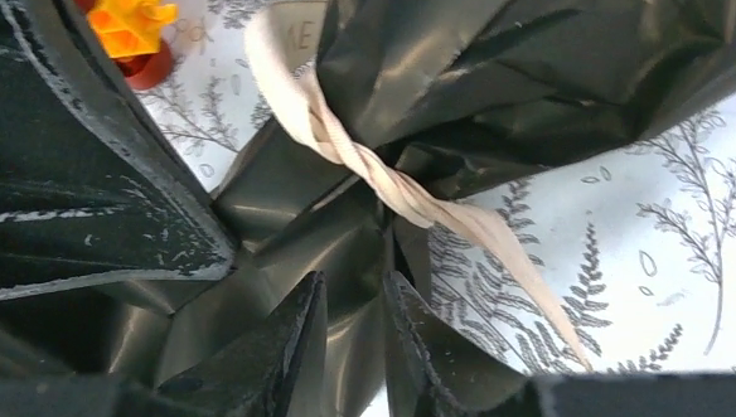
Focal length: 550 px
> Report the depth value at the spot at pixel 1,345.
17.0 cm
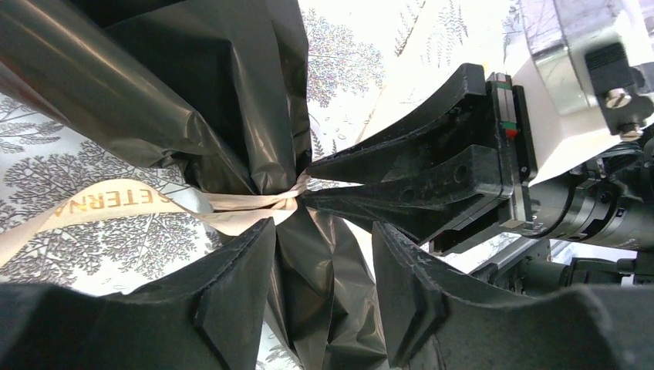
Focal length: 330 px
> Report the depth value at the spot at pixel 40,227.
19.1 cm
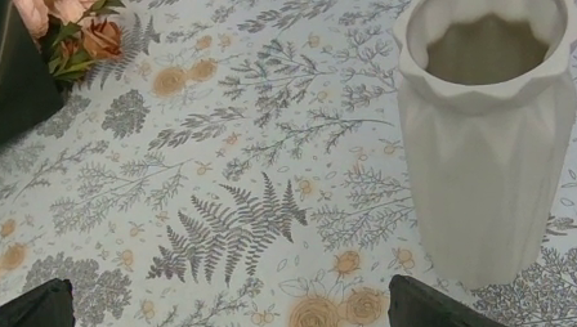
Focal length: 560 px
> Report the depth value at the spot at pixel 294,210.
49.0 cm
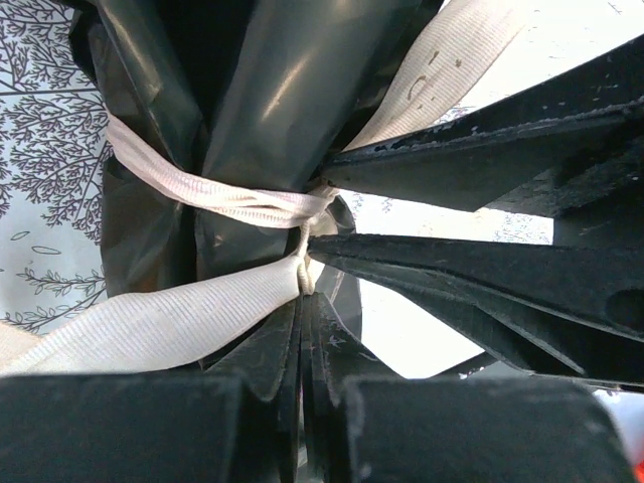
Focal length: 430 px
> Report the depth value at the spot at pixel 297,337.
9.7 cm
